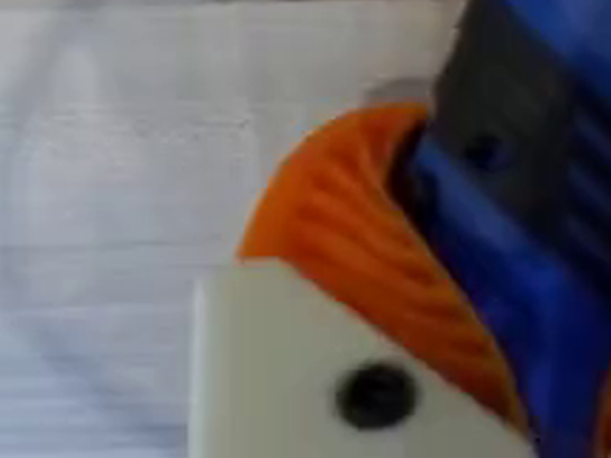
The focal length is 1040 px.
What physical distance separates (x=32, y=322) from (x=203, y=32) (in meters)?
0.071

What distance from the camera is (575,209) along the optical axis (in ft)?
0.547

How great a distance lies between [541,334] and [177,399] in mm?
90

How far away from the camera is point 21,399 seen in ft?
0.785

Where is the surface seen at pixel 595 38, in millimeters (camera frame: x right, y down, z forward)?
(47, -31, 166)

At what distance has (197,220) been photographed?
22.0 cm

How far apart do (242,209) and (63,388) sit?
5.5 cm

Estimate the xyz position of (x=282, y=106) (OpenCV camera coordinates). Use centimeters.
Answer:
(-0.4, -2.4, 20.9)

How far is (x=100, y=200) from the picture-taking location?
222mm

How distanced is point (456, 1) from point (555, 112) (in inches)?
1.57

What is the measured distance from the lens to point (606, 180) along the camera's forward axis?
16.6cm

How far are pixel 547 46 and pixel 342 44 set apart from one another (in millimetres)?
48

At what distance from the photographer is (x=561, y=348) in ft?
0.562

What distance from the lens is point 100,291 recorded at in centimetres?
22.8

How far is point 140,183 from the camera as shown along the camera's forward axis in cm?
22.0

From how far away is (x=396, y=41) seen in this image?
201mm

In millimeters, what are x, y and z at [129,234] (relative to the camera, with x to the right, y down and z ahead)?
(-34, 1, 223)
